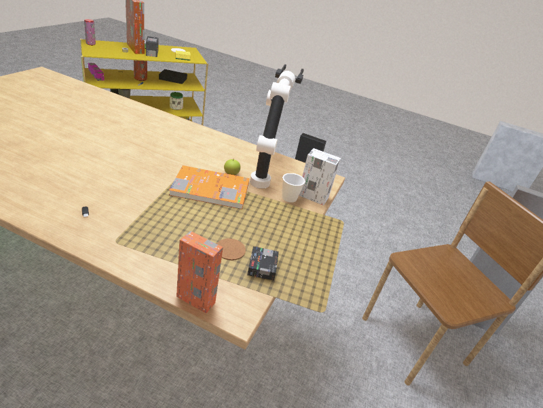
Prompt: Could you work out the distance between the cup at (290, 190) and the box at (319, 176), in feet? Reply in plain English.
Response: The straight-line distance between the cup at (290, 190) and the box at (319, 176) is 0.4 feet.

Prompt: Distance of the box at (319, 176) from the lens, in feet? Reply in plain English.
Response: The range from the camera to the box at (319, 176) is 4.4 feet.

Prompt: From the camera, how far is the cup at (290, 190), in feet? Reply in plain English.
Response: The range from the camera to the cup at (290, 190) is 4.4 feet.

